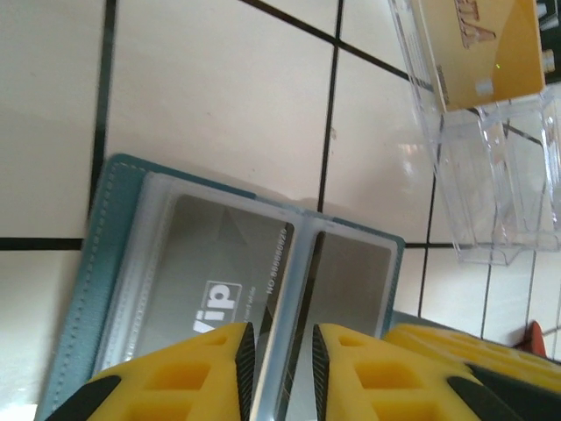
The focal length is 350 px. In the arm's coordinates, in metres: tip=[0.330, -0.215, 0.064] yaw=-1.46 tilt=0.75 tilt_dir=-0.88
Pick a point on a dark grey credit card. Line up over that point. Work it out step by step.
Dark grey credit card: at (223, 259)
Going straight down, the gripper lands at: (211, 297)
Error right in the image ~ 0.005 m
Error up in the image ~ 0.015 m
Image right, in the arm's axes = (cos(yaw), sin(yaw)) = (cos(-1.46), sin(-1.46)) = (0.111, -0.994)
Image up, in the arm's axes = (-sin(yaw), cos(yaw)) = (0.994, 0.111)
Move = error right * image right + error up * image up = 0.005 * (0.111, -0.994) + 0.015 * (0.994, 0.111) = (0.015, -0.003) m
New position = tip + move = (0.330, -0.215) + (0.015, -0.003) = (0.345, -0.218) m
Length of the move = sqrt(0.015**2 + (-0.003)**2) = 0.015 m
Lined up already (within 0.02 m)? 0.015 < 0.02, so yes
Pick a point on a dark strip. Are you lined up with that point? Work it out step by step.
Dark strip: at (22, 246)
Going straight down, the gripper lands at: (211, 297)
Error right in the image ~ -0.056 m
Error up in the image ~ 0.023 m
Image right, in the arm's axes = (cos(yaw), sin(yaw)) = (cos(-1.46), sin(-1.46)) = (0.111, -0.994)
Image up, in the arm's axes = (-sin(yaw), cos(yaw)) = (0.994, 0.111)
Move = error right * image right + error up * image up = -0.056 * (0.111, -0.994) + 0.023 * (0.994, 0.111) = (0.017, 0.058) m
New position = tip + move = (0.330, -0.215) + (0.017, 0.058) = (0.347, -0.157) m
Length of the move = sqrt(0.017**2 + 0.058**2) = 0.060 m
Lined up (within 0.02 m)? 0.060 >= 0.02, so no
